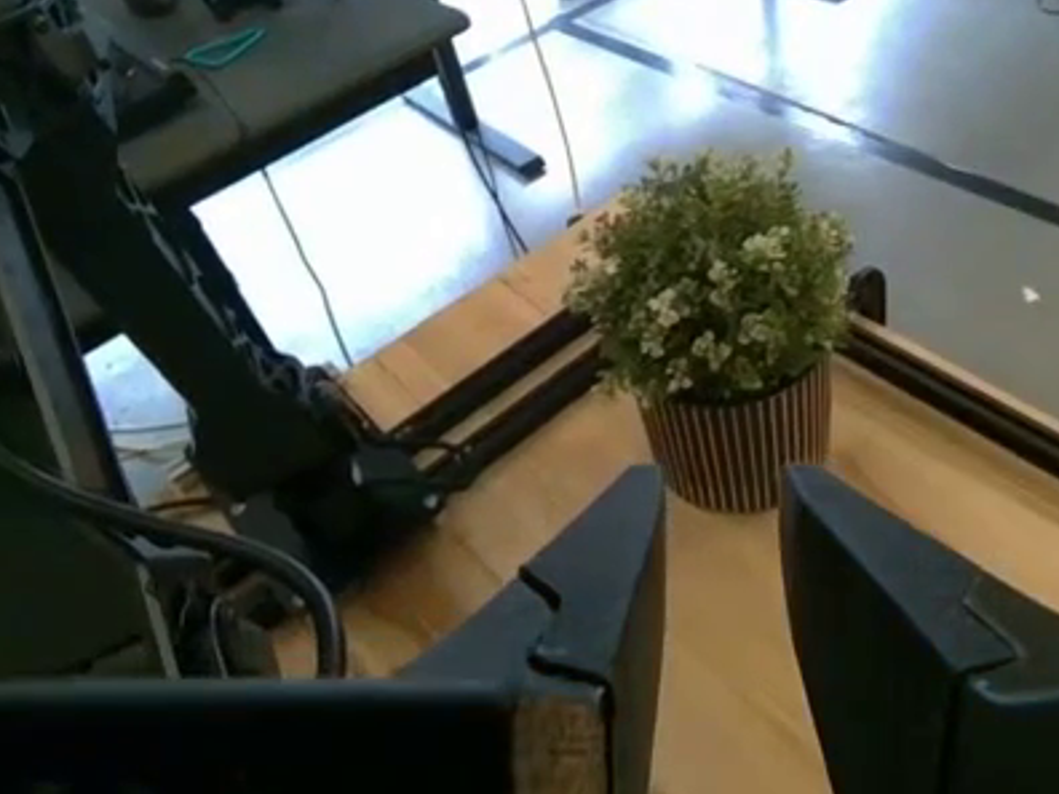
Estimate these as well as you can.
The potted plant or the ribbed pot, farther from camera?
the ribbed pot
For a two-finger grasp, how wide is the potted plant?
142 mm
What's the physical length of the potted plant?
235 mm
